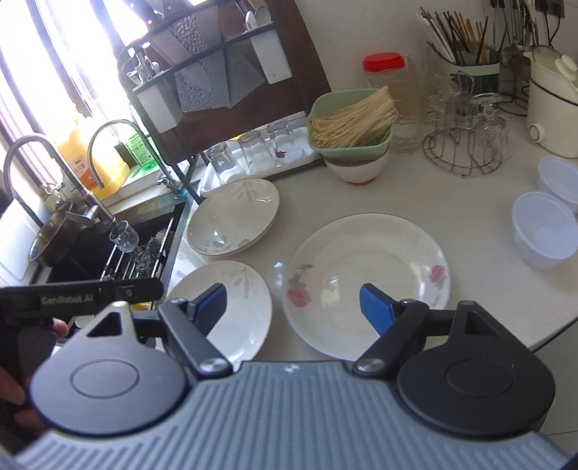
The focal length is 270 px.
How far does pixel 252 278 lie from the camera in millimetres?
357

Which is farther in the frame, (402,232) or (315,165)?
(315,165)

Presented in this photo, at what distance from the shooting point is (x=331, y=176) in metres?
0.498

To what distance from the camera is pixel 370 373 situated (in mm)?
51

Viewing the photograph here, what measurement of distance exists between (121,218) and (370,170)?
27.64 inches

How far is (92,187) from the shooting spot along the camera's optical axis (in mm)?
666

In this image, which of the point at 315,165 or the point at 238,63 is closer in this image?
the point at 238,63

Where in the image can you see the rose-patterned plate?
(368,278)

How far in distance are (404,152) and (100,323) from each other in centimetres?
51.9

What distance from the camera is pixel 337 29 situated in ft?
1.504

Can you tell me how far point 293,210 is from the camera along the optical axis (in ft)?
1.528

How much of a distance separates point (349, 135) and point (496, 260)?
28.4 cm

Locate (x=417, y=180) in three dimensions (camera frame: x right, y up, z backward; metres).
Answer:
(0.217, 0.071, -0.422)

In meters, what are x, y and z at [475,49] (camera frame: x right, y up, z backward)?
(0.398, 0.374, -0.381)

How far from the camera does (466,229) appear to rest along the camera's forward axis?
0.325 m

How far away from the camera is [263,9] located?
12.91 inches

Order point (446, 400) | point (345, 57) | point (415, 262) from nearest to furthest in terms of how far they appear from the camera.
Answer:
1. point (446, 400)
2. point (415, 262)
3. point (345, 57)

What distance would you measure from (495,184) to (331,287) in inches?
13.23
